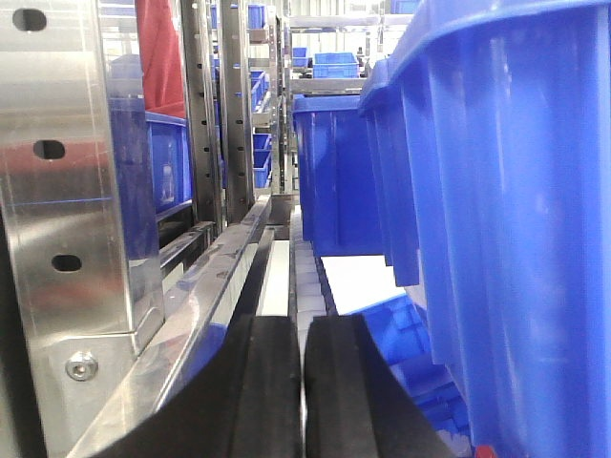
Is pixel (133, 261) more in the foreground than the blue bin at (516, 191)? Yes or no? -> No
